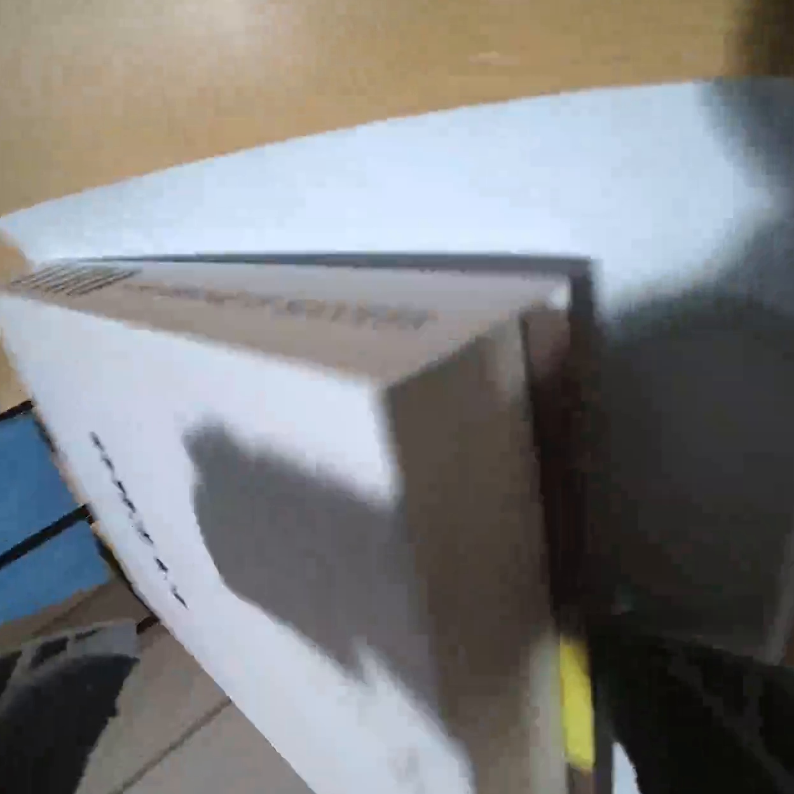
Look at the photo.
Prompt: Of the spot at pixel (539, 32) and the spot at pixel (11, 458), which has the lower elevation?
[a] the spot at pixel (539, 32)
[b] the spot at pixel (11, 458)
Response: a

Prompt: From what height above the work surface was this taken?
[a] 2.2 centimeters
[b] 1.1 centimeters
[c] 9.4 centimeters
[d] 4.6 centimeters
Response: c

